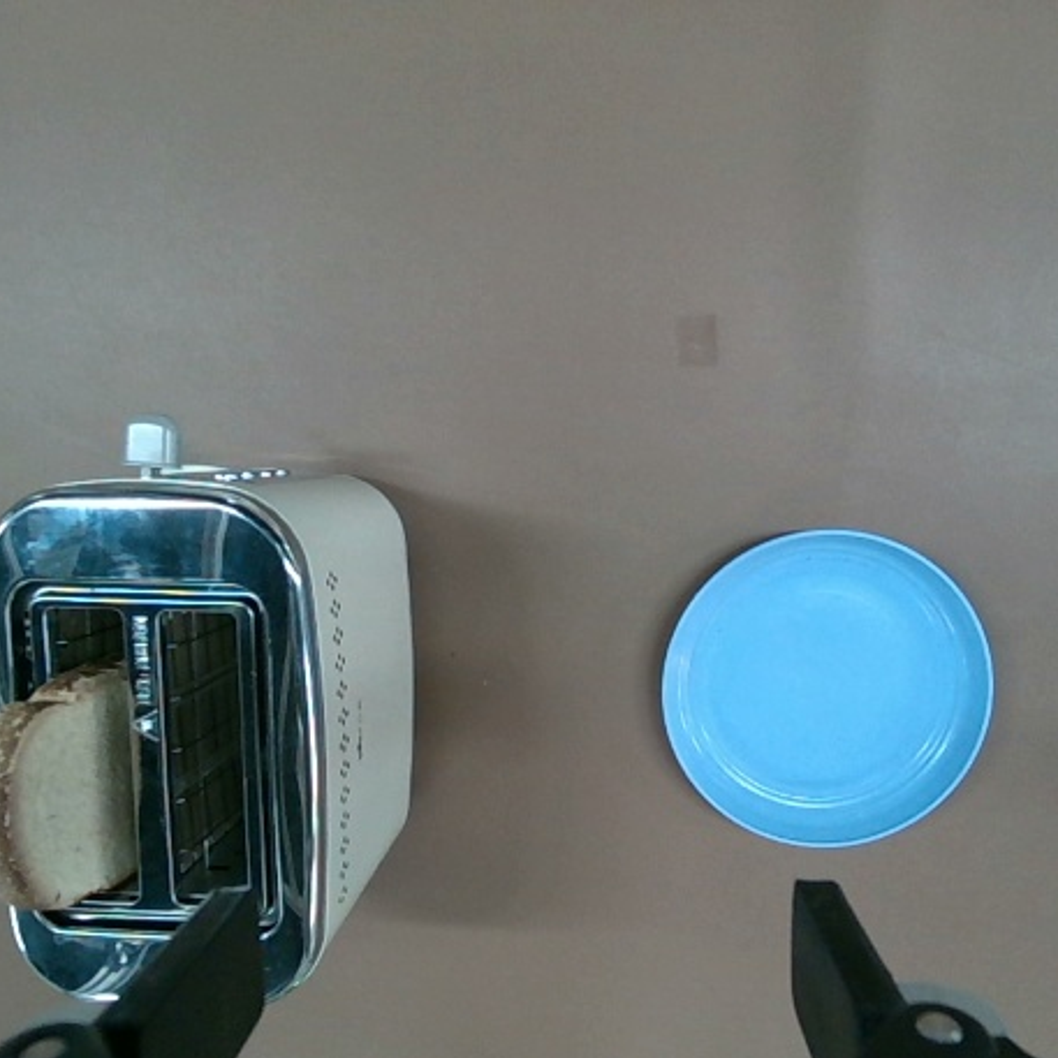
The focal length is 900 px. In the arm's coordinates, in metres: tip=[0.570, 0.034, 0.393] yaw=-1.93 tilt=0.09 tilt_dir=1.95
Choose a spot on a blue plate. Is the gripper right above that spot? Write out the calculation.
Blue plate: at (827, 693)
Going straight down, the gripper lands at: (618, 568)
Error right in the image ≈ 0.129 m
Error up in the image ≈ -0.079 m
Image right, in the arm's axes = (cos(yaw), sin(yaw)) = (cos(-1.93), sin(-1.93)) = (-0.352, -0.936)
Image up, in the arm's axes = (-sin(yaw), cos(yaw)) = (0.936, -0.352)
Move = error right × image right + error up × image up = 0.129 × (-0.352, -0.936) + (-0.079) × (0.936, -0.352) = (-0.119, -0.093) m
Goal = tip + move = (0.570, 0.034) + (-0.119, -0.093) = (0.451, -0.059) m
Length of the move = √((-0.119)² + (-0.093)²) = 0.151 m
Lined up (within 0.02 m)? 0.151 ≥ 0.02, so no
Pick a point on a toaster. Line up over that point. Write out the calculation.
Toaster: at (246, 591)
Going straight down, the gripper lands at: (618, 568)
Error right in the image ≈ -0.154 m
Error up in the image ≈ 0.020 m, after correcting for the viewing angle (in raw pixels, the point is below the landing spot)
Image right, in the arm's axes = (cos(yaw), sin(yaw)) = (cos(-1.93), sin(-1.93)) = (-0.352, -0.936)
Image up, in the arm's axes = (-sin(yaw), cos(yaw)) = (0.936, -0.352)
Move = error right × image right + error up × image up = -0.154 × (-0.352, -0.936) + 0.020 × (0.936, -0.352) = (0.073, 0.137) m
Goal = tip + move = (0.570, 0.034) + (0.073, 0.137) = (0.643, 0.171) m
Length of the move = √(0.073² + 0.137²) = 0.155 m
Lined up before the move (within 0.02 m)? 0.155 ≥ 0.02, so no
